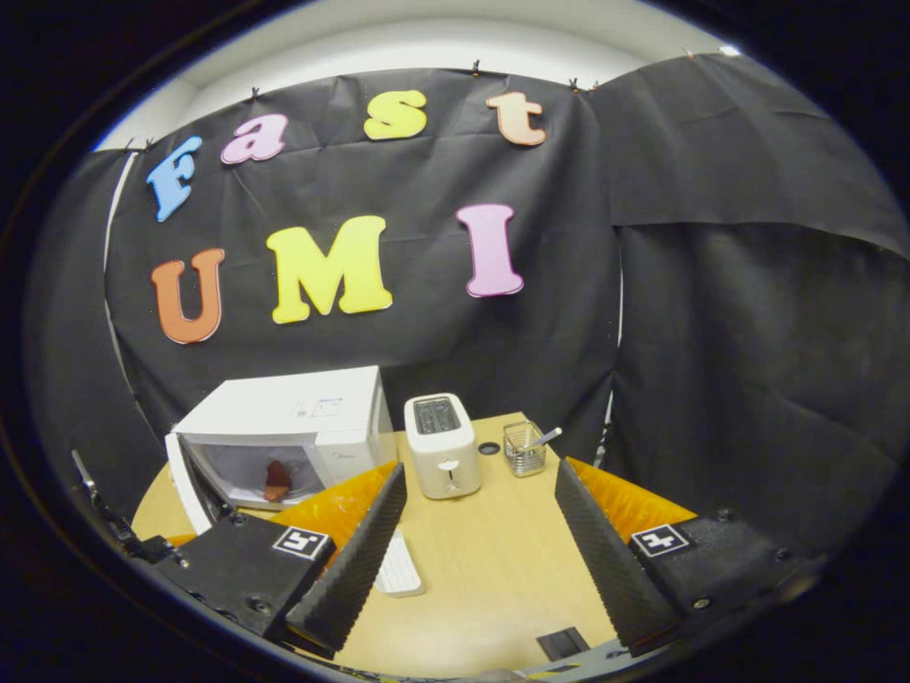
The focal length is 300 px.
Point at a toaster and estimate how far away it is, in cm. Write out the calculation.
Position in the image: (442, 446)
Endpoints: (410, 452), (475, 439)
Apparent span = √((475 − 410)² + (452 − 439)²) = 66 px
True span ≈ 11.9 cm
Depth = focal length × true span / apparent span = 300 × 11.9 / 66 = 54.1 cm
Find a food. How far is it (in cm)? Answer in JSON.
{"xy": [276, 480], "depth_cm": 49.3}
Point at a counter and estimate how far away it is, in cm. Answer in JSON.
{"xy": [484, 560], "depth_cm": 39.1}
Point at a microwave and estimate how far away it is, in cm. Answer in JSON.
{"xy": [287, 438], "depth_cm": 39.1}
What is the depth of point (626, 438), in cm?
99.5
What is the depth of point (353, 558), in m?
0.066
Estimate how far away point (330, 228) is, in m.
0.735
